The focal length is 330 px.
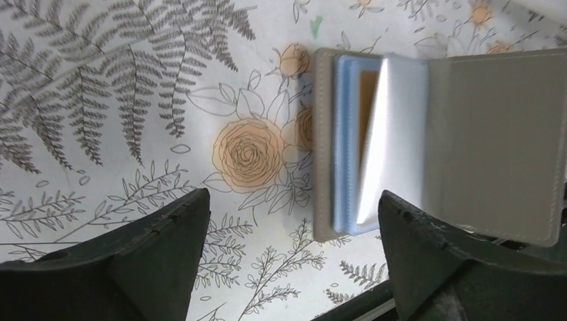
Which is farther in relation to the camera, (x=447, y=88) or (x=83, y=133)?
(x=447, y=88)

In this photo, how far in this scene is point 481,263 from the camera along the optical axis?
0.07 metres

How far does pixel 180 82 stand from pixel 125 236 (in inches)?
3.76

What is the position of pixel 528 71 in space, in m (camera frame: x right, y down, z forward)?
(0.124, -0.045, 0.160)

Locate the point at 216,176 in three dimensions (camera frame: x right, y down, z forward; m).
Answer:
(-0.035, 0.009, 0.178)

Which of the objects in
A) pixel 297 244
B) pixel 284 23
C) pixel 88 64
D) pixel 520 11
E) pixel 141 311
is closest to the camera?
pixel 141 311

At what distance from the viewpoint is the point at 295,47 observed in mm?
181

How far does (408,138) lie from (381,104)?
1.22 inches

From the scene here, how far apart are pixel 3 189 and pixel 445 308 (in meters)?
0.18

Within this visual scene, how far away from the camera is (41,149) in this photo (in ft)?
0.50

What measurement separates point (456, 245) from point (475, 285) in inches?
0.71

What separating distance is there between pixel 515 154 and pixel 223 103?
0.517ft

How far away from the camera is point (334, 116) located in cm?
17.2

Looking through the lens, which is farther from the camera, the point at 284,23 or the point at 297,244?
the point at 297,244

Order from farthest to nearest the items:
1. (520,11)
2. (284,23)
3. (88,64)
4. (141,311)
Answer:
(520,11) → (284,23) → (88,64) → (141,311)

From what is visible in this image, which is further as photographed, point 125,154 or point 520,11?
point 520,11

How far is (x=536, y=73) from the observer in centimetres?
15.9

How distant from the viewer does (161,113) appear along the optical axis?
16.5 centimetres

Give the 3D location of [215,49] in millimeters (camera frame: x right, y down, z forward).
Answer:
(-35, -56, 168)

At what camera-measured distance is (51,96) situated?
150mm

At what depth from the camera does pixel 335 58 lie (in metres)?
0.17

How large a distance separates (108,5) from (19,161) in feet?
0.27

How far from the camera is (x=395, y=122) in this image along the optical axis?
0.18m
